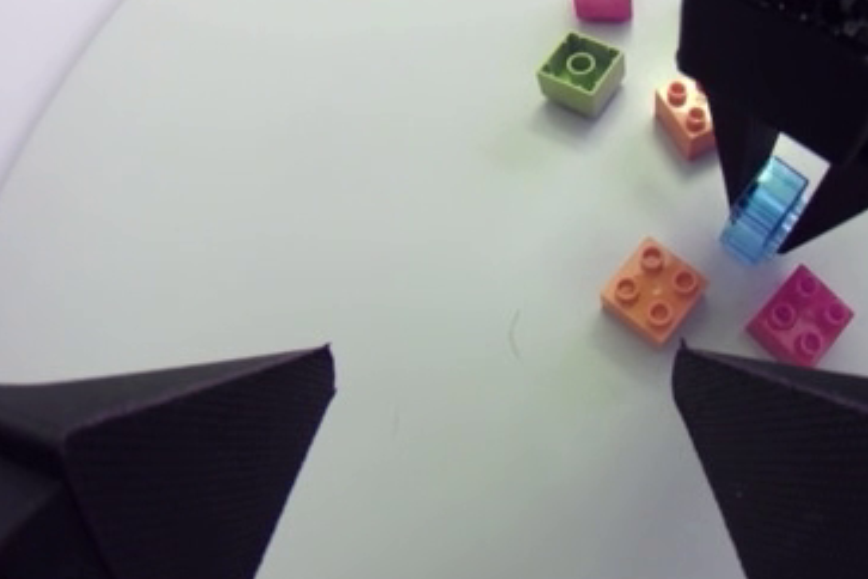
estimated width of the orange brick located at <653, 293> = 31 mm
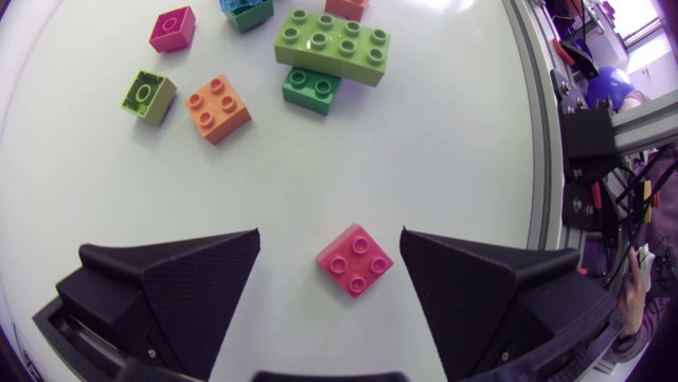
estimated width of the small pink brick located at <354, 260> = 31 mm
